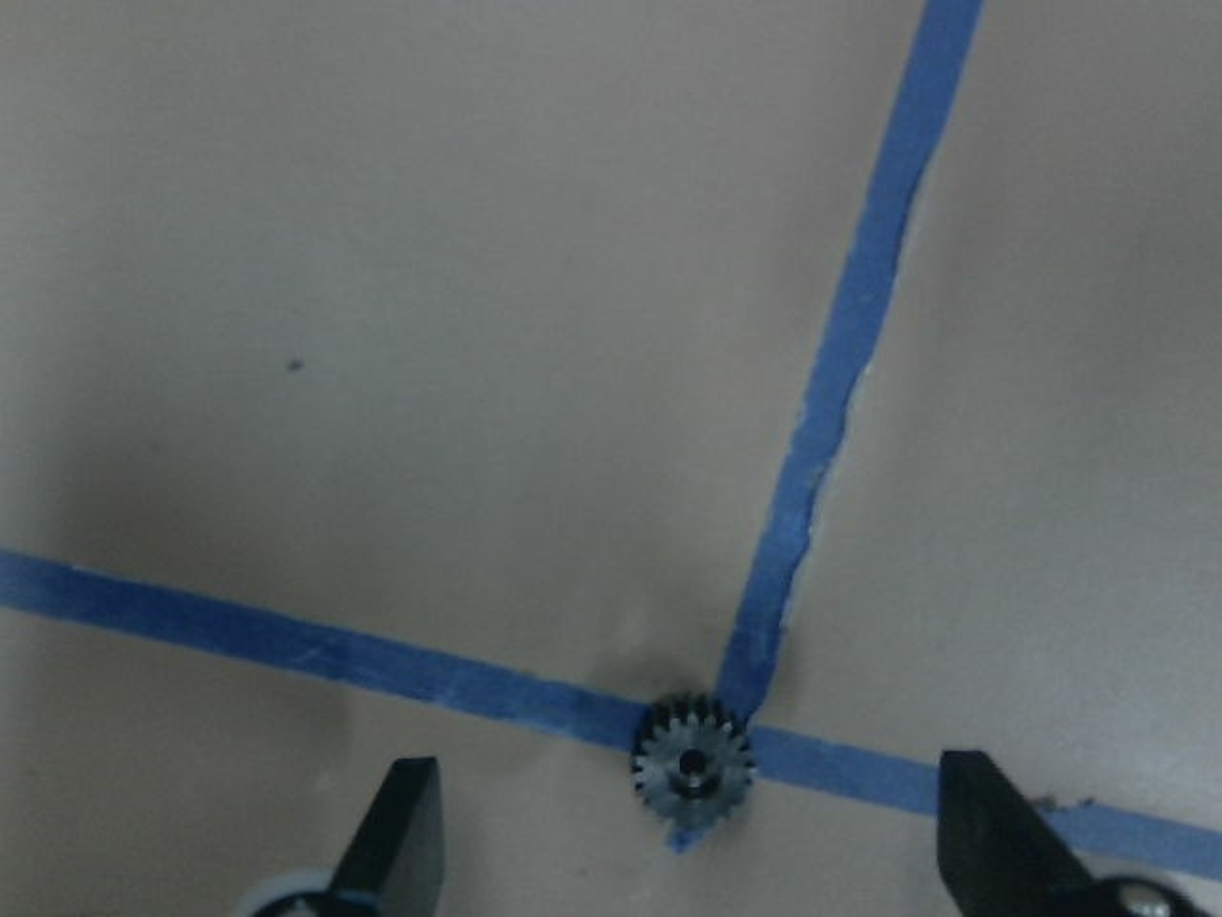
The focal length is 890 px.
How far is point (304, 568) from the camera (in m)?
0.159
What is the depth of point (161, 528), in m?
0.156
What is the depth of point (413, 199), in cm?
15.2
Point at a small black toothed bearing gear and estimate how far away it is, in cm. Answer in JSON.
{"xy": [694, 768], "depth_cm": 16.2}
